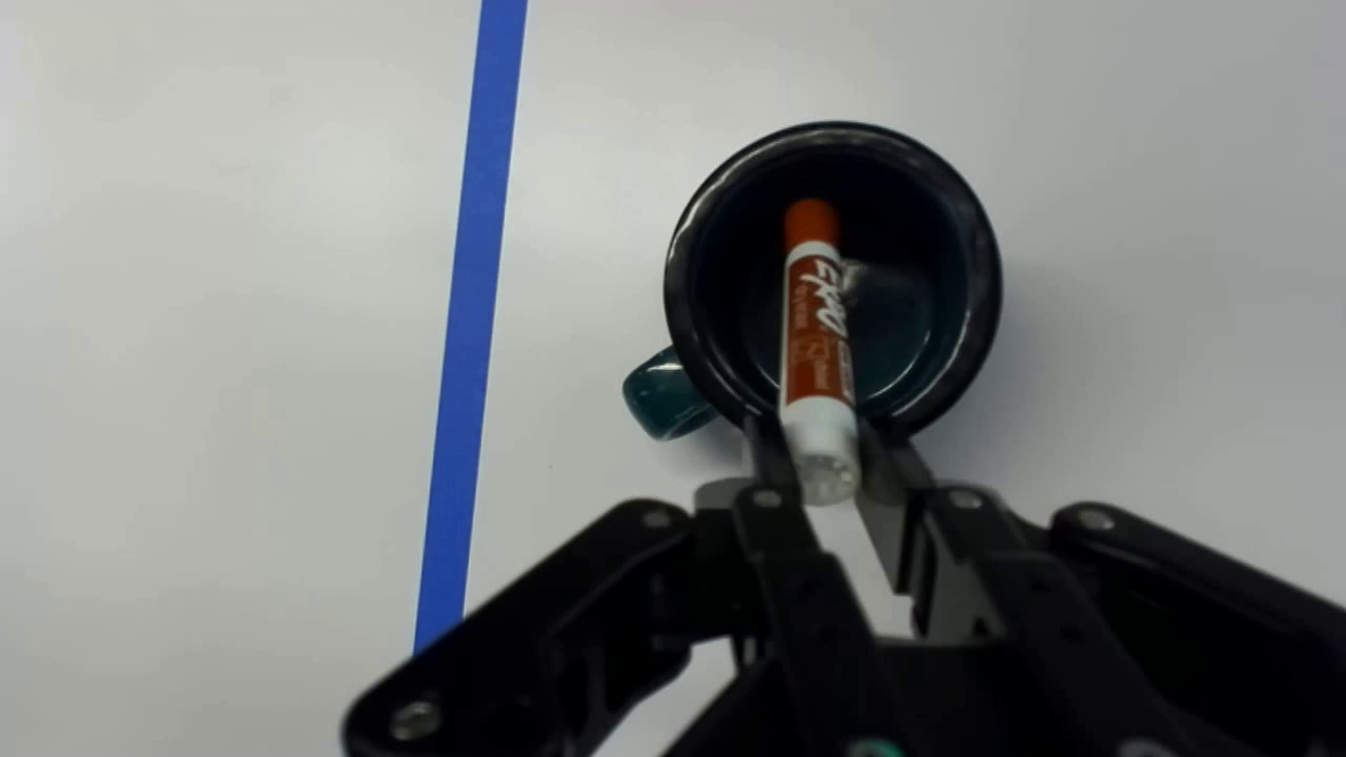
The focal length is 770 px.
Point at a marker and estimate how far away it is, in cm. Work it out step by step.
Location: (815, 348)
Opposite edges: (782, 354), (849, 348)
Size in pixels = sqrt((849 - 782)^2 + (354 - 348)^2) = 67 px
Actual size ≈ 1.7 cm
Depth = focal length * actual size / size in pixels = 770 * 1.7 / 67 = 19.5 cm
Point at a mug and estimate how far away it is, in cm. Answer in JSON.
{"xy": [731, 259], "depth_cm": 26.9}
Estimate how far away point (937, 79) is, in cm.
31.7
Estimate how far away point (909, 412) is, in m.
0.228
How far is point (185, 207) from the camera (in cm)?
40.0
